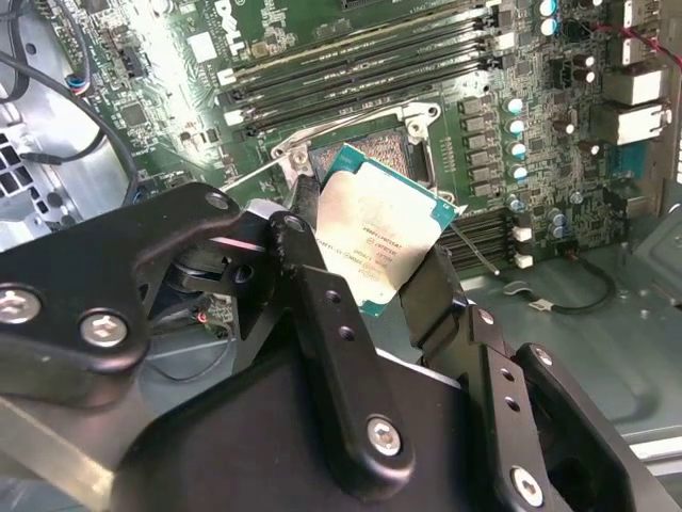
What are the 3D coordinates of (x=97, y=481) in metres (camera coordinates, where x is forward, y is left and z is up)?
(0.054, 0.031, -0.030)

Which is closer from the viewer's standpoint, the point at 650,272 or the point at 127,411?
the point at 127,411

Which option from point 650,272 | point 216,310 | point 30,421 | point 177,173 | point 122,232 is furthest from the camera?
point 216,310

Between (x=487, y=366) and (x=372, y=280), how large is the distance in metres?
0.06

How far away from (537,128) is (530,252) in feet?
0.26

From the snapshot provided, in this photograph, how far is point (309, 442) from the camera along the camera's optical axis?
2.51 inches

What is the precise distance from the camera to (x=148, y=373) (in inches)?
11.97

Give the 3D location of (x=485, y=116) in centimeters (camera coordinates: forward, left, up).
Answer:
(24.9, -8.6, 8.1)

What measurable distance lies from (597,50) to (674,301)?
140 millimetres

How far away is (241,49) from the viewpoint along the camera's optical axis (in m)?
0.23

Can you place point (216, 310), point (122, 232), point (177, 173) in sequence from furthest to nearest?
1. point (216, 310)
2. point (177, 173)
3. point (122, 232)

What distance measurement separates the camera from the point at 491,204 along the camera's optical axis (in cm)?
27.5

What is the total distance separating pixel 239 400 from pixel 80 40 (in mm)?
245

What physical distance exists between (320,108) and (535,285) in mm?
180

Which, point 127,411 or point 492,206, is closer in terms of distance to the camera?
point 127,411

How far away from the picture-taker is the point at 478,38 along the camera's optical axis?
22.5 centimetres

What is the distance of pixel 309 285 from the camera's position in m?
0.09

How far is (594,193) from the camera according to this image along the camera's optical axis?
0.27 m

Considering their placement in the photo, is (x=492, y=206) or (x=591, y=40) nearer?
(x=591, y=40)

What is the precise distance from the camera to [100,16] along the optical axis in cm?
22.3

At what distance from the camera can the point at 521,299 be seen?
0.902 ft

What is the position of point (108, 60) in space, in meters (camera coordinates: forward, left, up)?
(0.233, 0.129, 0.108)

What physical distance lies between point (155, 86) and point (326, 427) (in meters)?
0.24
